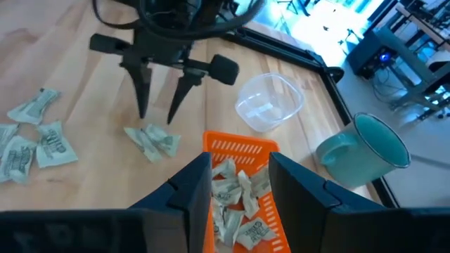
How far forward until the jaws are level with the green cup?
222 mm
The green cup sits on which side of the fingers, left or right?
right
